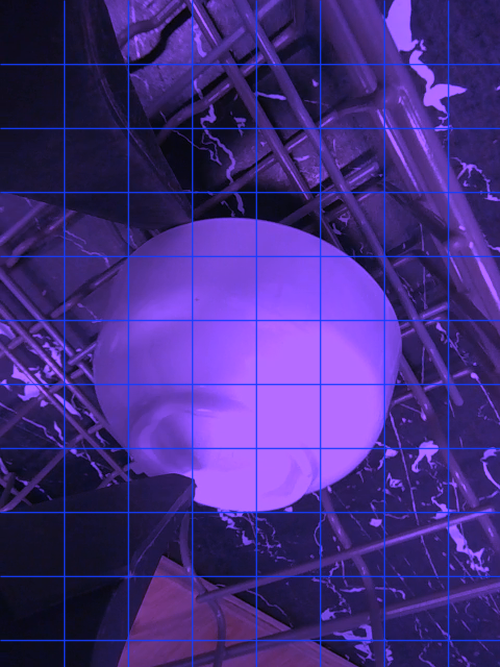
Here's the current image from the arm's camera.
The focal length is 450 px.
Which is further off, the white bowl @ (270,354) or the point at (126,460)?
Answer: the point at (126,460)
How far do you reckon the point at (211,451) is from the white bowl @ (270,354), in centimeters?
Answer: 3.5 cm
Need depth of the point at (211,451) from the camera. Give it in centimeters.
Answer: 13.2 cm
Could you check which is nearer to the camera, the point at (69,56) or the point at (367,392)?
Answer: the point at (69,56)
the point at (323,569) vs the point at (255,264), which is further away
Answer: the point at (323,569)
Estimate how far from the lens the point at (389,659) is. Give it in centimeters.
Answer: 29.6 cm
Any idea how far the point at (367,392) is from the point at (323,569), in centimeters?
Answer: 18.5 cm
